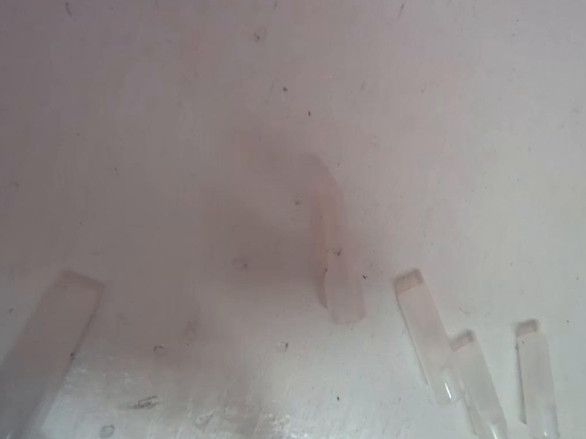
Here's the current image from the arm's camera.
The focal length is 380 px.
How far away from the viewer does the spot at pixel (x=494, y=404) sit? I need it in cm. Depth: 14.1 centimetres.
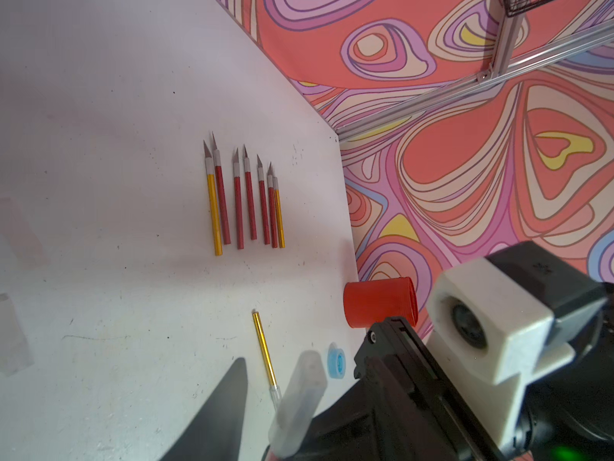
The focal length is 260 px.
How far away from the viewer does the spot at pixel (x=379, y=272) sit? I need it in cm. Depth: 77.9 centimetres.
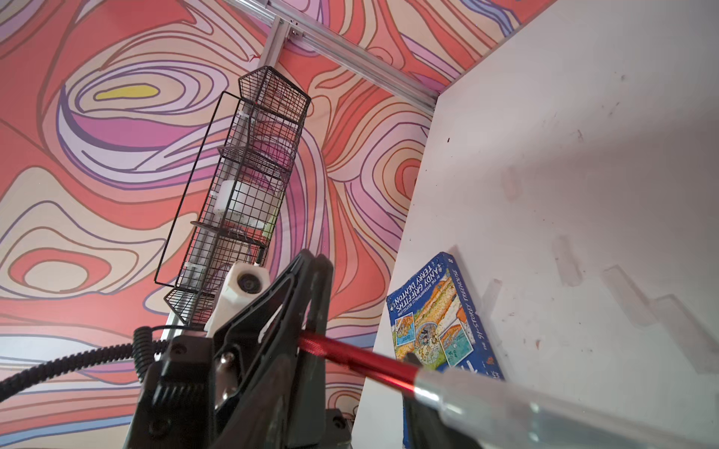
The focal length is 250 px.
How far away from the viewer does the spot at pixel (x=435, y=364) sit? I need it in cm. Depth: 31.0 centimetres.
